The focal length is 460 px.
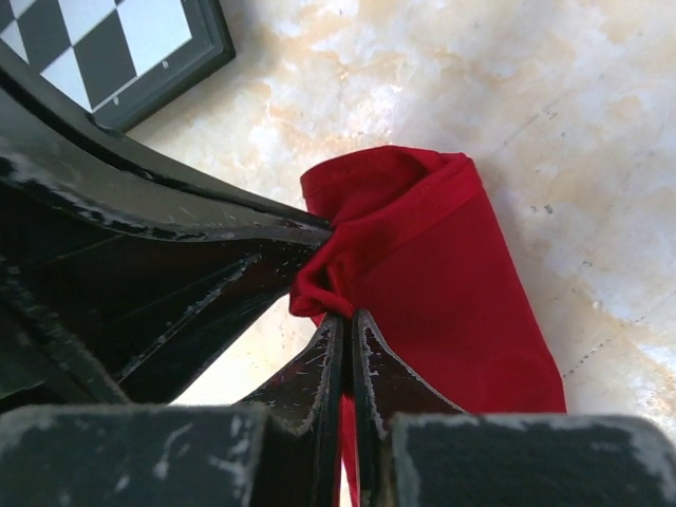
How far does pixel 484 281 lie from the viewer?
0.492 feet

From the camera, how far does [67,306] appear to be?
8.9cm

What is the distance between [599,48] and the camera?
14.3cm

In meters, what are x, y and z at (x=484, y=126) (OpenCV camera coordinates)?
(0.053, -0.046, 0.162)

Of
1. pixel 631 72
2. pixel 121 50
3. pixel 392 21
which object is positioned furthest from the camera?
pixel 121 50

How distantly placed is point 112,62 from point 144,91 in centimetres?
2.6

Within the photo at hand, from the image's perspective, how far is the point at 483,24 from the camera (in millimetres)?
160

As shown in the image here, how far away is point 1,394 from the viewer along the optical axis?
77 millimetres

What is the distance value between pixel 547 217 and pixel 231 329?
11.1cm

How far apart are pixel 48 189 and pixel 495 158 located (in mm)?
138

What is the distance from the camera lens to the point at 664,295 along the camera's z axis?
0.138m

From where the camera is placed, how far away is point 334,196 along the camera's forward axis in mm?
162

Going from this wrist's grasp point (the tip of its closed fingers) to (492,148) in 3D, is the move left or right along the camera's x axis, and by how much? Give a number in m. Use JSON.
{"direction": "right", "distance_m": 0.051}

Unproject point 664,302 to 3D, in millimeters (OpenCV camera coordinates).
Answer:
(104, 16, 138)

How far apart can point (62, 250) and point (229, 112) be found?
0.482ft

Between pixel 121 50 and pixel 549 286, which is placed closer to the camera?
pixel 549 286

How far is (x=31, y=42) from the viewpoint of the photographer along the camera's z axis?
0.818 feet

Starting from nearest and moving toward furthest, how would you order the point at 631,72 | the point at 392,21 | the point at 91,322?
1. the point at 91,322
2. the point at 631,72
3. the point at 392,21

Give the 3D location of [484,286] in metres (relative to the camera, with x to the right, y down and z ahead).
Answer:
(0.049, 0.011, 0.150)

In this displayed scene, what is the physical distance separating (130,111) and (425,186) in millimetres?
150

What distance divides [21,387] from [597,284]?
6.15 inches

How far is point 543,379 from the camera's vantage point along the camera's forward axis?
0.149 meters

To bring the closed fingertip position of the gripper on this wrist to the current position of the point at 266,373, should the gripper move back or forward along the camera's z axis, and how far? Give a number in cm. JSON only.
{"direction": "forward", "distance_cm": 6.8}

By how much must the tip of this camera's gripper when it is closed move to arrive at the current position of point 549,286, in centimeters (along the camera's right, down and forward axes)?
(7.0, -1.0, 0.6)

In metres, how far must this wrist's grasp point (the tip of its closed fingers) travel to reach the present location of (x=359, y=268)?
0.018

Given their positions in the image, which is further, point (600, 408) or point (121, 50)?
point (121, 50)
